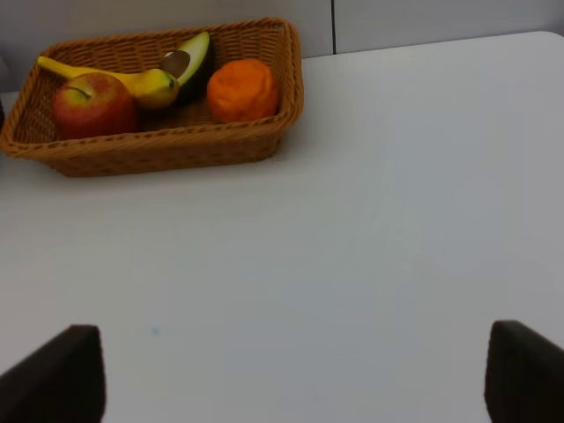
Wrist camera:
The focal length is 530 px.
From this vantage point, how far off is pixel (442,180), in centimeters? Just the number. 49.9
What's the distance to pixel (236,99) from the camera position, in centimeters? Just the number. 51.8
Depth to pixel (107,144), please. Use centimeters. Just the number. 48.5
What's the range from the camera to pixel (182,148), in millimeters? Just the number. 504
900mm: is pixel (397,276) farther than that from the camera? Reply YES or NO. NO
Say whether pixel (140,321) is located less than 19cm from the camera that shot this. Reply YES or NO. NO
